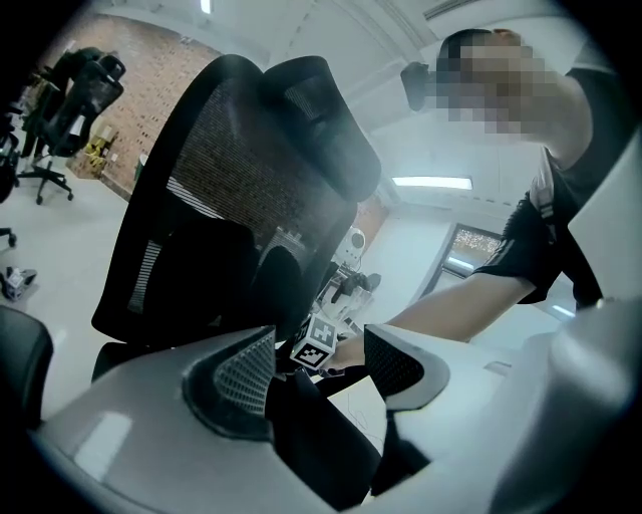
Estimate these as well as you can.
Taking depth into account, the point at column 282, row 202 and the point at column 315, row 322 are 0.255 meters apart.
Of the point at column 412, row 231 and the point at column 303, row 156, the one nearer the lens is the point at column 303, row 156.
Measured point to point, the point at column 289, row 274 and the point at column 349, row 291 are 2.092 meters apart.
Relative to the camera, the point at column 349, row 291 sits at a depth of 2.312 meters.
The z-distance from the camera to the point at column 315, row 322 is 0.297 meters.
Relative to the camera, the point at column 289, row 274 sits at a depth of 0.354 meters.
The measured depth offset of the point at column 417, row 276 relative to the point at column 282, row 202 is 1.922 meters.
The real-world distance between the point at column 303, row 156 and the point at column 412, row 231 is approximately 2.899 meters.
